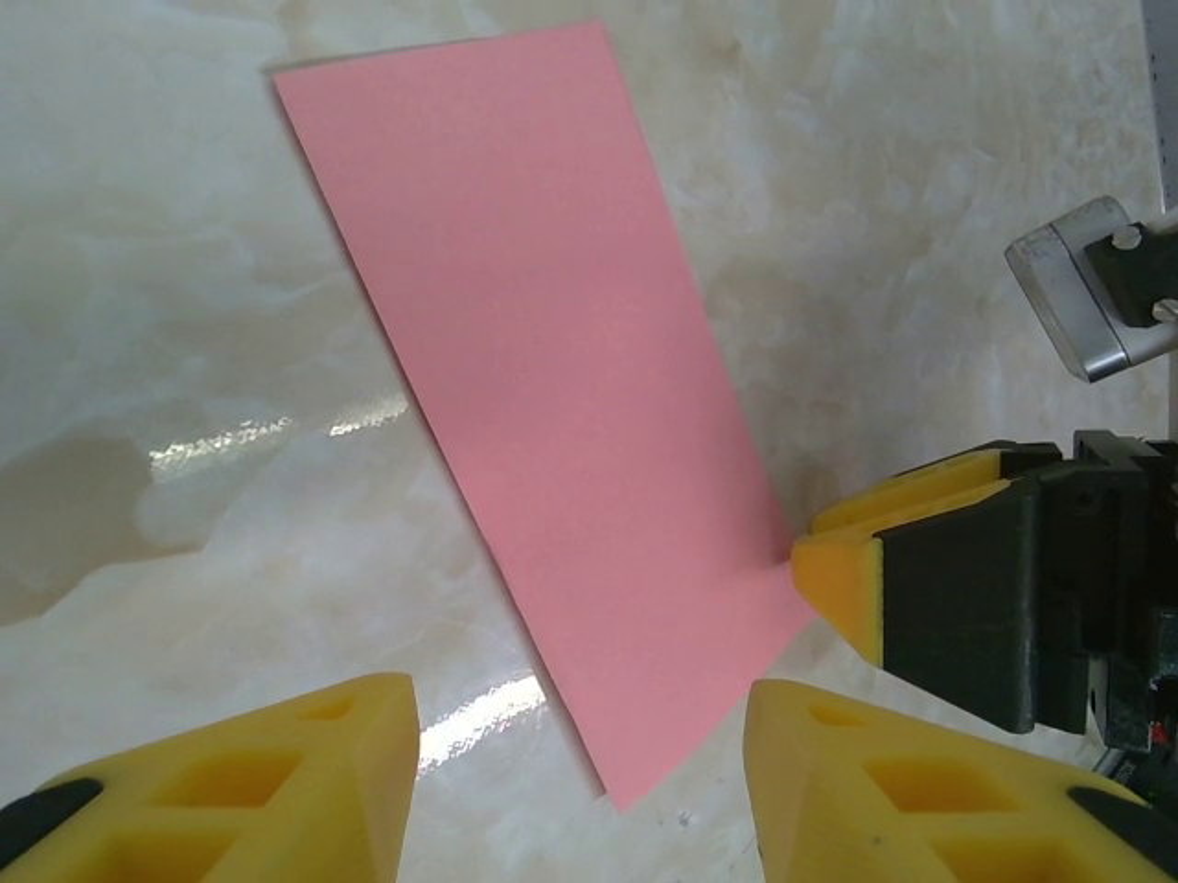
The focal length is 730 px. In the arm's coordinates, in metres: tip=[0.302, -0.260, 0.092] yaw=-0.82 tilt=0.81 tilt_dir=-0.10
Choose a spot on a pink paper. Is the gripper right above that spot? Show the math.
Pink paper: pixel (485, 170)
Going straight down, the gripper lands at: (357, 616)
Offset right in the image ≈ 0.028 m
Offset up in the image ≈ 0.104 m
Image right, in the arm's axes = (cos(yaw), sin(yaw)) = (cos(-0.82), sin(-0.82)) = (0.682, -0.731)
Image up, in the arm's axes = (-sin(yaw), cos(yaw)) = (0.731, 0.682)
Move = offset right × image right + offset up × image up = 0.028 × (0.682, -0.731) + 0.104 × (0.731, 0.682) = (0.095, 0.050) m
New position = tip + move = (0.302, -0.260) + (0.095, 0.050) = (0.397, -0.210) m
Length of the move = √(0.095² + 0.050²) = 0.107 m
Lined up (within 0.02 m)? 0.107 ≥ 0.02, so no
